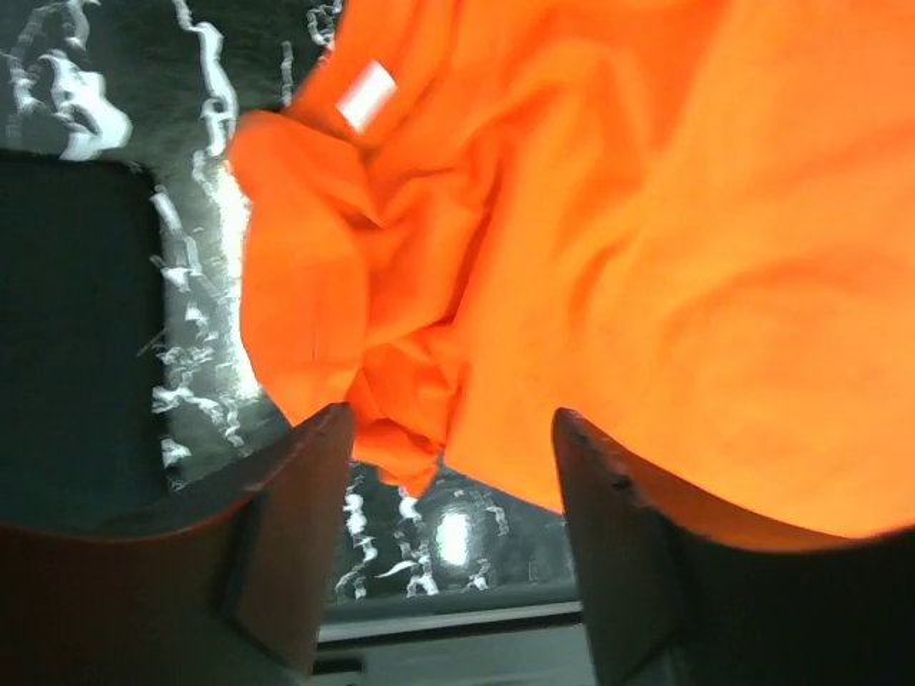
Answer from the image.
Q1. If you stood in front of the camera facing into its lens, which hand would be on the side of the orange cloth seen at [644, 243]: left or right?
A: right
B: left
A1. B

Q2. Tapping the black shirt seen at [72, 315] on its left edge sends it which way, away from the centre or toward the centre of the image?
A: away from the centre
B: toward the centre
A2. B

